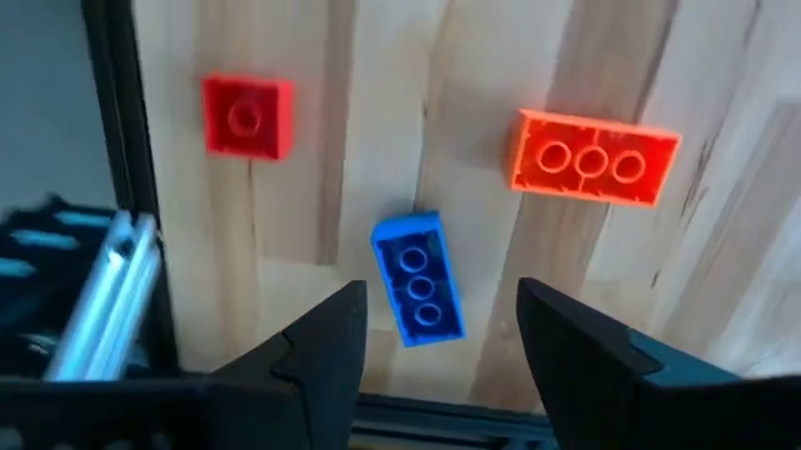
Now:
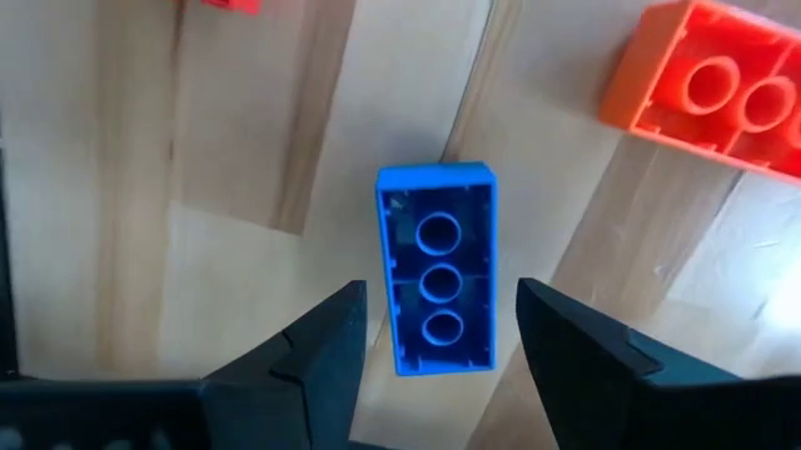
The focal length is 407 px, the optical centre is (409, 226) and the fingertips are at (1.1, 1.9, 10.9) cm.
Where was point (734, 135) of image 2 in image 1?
[581, 180]
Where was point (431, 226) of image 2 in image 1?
[408, 256]
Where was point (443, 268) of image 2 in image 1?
[420, 279]
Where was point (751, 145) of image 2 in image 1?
[594, 184]
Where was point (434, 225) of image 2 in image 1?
[410, 255]
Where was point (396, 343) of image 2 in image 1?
[401, 326]
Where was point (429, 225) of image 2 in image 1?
[407, 255]
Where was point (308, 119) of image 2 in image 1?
[330, 197]
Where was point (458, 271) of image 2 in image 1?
[430, 280]
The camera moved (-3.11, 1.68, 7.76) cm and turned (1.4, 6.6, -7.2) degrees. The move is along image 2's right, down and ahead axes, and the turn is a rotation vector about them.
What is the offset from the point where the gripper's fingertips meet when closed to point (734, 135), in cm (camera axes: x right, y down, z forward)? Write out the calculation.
Match in image 1: (581, 180)
Lens distortion: small
With the camera's turn undone = (581, 180) rotated by (-1.4, -6.6, 7.2) degrees = (531, 210)
Parallax in x = 531 - 734 = -203 px
Pixels from centre = 531 - 409 = 122 px
Depth = (focal length * move right - pixels from centre * move ahead) / parallax = (407 * (-3.11) - 122 * 7.76) / (-203) = (-1265.77 - 946.72) / (-203) = -2212.49 / (-203) = 10.9 cm
Right of the camera = (x - centre x) * depth / focal length = (734 - 409) * 10.9 / 407 = 8.7 cm
Down from the camera = (y - centre y) * depth / focal length = (135 - 226) * 10.9 / 407 = -2.4 cm
Offset = (right, down, depth) - fingertips = (8.7, -2.4, 10.9) - (1.1, 1.9, 10.9) = (7.6, -4.3, 0.0) cm
Between the fingers? no
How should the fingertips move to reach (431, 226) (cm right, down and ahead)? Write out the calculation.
Match in image 1: (408, 256)
Lens distortion: small
With the camera's turn undone = (408, 256) rotated by (-1.4, -6.6, 7.2) degrees = (357, 263)
Parallax in x = 357 - 431 = -74 px
Pixels from centre = 357 - 409 = -52 px
Depth = (focal length * move right - pixels from centre * move ahead) / parallax = (407 * (-3.11) - (-52) * 7.76) / (-74) = (-1265.77 - (-403.52)) / (-74) = -862.25 / (-74) = 11.7 cm
Right of the camera = (x - centre x) * depth / focal length = (431 - 409) * 11.7 / 407 = 0.6 cm
Down from the camera = (y - centre y) * depth / focal length = (226 - 226) * 11.7 / 407 = 0.0 cm
Offset = (right, down, depth) - fingertips = (0.6, 0.0, 11.7) - (1.1, 1.9, 10.9) = (-0.5, -1.9, 0.8) cm
Between the fingers? maybe
